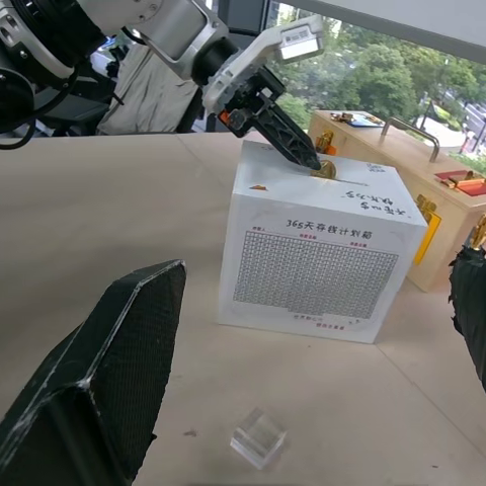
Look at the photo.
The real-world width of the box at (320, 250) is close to 16.3 centimeters.
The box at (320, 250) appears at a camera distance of 34.9 centimeters.
